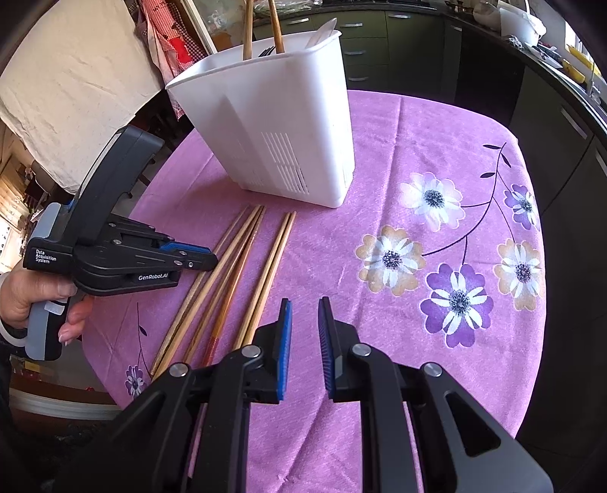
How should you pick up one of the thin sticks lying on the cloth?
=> Grip it gently near its middle.
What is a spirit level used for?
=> It shows whether a surface is level or plumb.
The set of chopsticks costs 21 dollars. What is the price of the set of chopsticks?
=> 21 dollars
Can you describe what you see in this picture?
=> A hand-held gripper and another gripper's jaws are over a table with a purple floral cloth, where thin sticks lie beside a white plastic container in a kitchen.
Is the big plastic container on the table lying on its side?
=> No, it's upright.
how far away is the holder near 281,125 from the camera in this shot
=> 5.9 inches
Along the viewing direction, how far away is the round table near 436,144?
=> 9.5 inches
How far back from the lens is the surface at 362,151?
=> 10.2 inches
